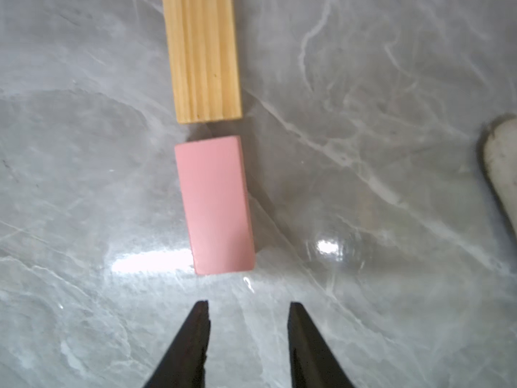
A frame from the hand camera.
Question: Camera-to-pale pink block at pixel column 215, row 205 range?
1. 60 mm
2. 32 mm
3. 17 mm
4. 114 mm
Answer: 4

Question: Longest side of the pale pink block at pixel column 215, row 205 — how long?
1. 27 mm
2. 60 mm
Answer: 2

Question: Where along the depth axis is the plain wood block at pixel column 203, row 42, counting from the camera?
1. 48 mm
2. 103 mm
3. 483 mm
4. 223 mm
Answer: 2

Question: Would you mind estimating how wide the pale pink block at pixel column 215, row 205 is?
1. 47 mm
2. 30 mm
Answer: 2

